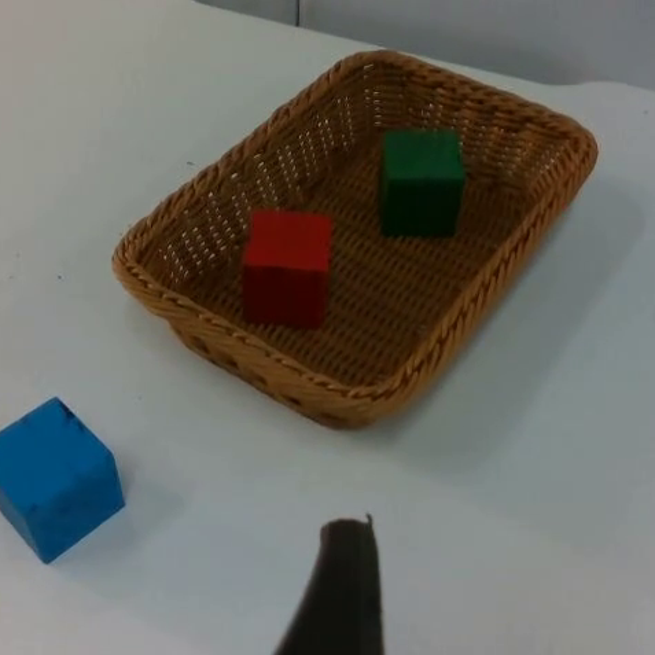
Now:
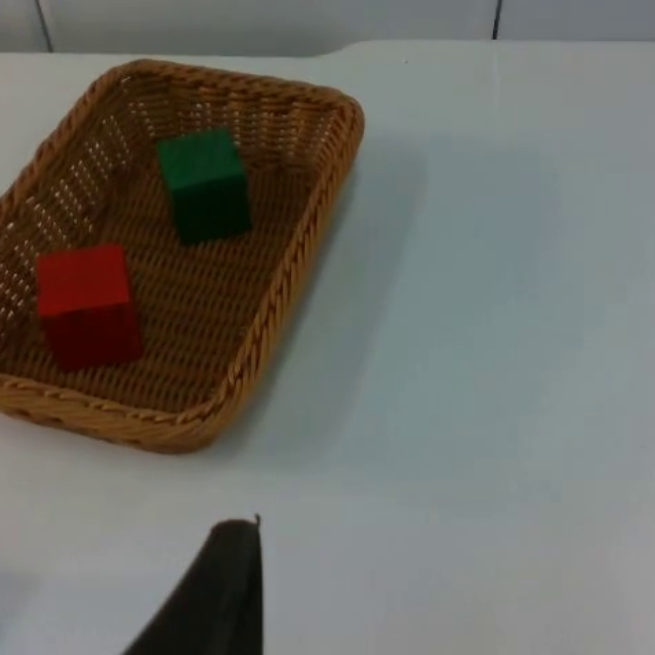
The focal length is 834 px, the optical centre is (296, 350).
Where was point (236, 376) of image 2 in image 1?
[414, 368]
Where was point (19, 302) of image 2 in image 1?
[222, 247]
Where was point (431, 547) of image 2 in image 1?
[561, 589]
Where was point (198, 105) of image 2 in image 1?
[431, 105]
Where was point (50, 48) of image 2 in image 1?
[297, 23]
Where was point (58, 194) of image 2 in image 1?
[281, 158]
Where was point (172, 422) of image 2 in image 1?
[343, 393]
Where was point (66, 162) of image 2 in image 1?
[296, 130]
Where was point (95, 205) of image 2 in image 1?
[309, 176]
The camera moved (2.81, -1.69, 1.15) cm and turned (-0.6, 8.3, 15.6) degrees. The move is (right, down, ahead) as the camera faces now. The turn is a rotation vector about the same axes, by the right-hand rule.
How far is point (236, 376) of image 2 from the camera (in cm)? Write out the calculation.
In image 1: (414, 368)
Lens distortion: small
Corrected for the turn = (414, 368) rotated by (0.6, -8.3, -15.6) degrees = (293, 343)
Shift in x = 293 - 236 = 57 px
Pixels from centre = 293 - 296 = -3 px
Depth = (focal length * move right - pixels from centre * move ahead) / shift = (834 * 2.81 - (-3) * 1.15) / 57 = (2343.54 - (-3.45)) / 57 = 2346.99 / 57 = 41.2 cm
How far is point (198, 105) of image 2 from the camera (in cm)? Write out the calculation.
In image 1: (431, 105)
Lens distortion: small
Corrected for the turn = (431, 105) rotated by (0.6, -8.3, -15.6) degrees = (239, 86)
Shift in x = 239 - 198 = 41 px
Pixels from centre = 239 - 296 = -57 px
Depth = (focal length * move right - pixels from centre * move ahead) / shift = (834 * 2.81 - (-57) * 1.15) / 41 = (2343.54 - (-65.55)) / 41 = 2409.09 / 41 = 58.8 cm
